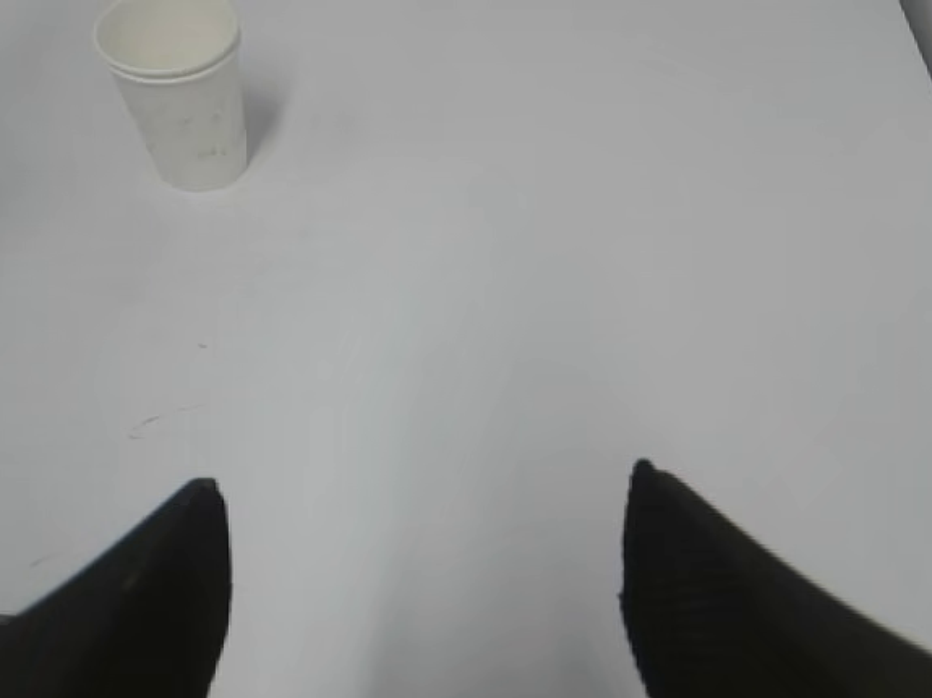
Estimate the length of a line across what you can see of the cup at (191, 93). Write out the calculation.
Real size ≈ 5.9 cm
Edges: (122, 98), (240, 90)
Size in the image = √((240 - 122)² + (98 - 90)²) = 118 px
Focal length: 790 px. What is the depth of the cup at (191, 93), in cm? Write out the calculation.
Distance = focal length · real size / size in the image = 790 · 5.9 / 118 = 39.5 cm
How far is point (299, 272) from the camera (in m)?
0.429
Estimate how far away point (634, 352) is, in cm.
40.6
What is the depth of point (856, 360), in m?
0.406
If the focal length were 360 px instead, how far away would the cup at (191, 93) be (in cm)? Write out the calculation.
Distance = focal length · real size / size in the image = 360 · 5.9 / 118 = 18.0 cm
